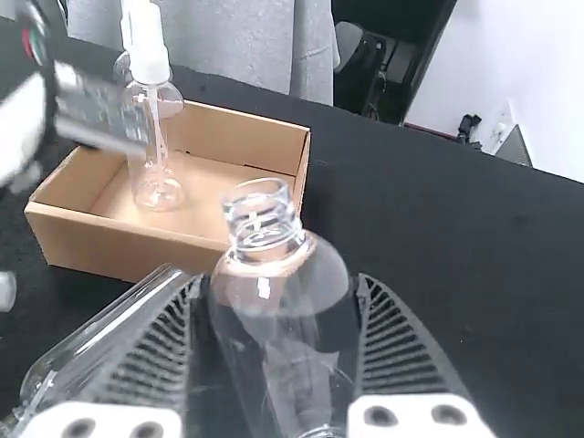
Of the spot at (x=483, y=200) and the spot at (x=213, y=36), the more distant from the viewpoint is the spot at (x=213, y=36).
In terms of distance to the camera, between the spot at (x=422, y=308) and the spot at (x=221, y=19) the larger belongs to the spot at (x=221, y=19).
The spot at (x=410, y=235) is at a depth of 323mm.
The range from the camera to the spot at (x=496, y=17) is 951mm.
